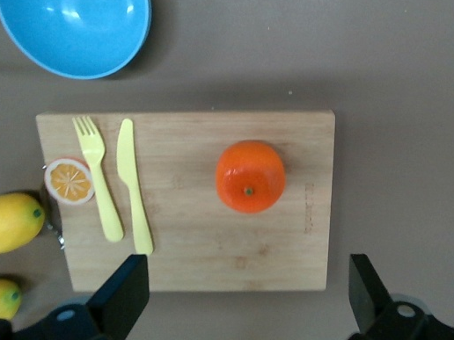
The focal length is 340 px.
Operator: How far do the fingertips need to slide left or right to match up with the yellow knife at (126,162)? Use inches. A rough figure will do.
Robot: 6 inches to the left.
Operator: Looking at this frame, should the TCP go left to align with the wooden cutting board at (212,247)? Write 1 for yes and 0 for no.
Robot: 1
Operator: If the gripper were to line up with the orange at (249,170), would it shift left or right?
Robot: Left.
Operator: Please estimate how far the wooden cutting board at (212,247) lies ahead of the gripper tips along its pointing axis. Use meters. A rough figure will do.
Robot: 0.25 meters.
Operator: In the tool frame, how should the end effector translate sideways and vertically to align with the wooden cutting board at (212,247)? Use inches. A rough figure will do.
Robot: 2 inches to the left / 4 inches down.
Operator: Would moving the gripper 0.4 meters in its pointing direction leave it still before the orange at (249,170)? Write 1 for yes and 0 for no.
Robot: 0
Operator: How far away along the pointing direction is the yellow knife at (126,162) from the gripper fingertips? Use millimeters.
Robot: 223 millimeters.
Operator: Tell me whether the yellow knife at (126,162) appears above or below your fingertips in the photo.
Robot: Above.
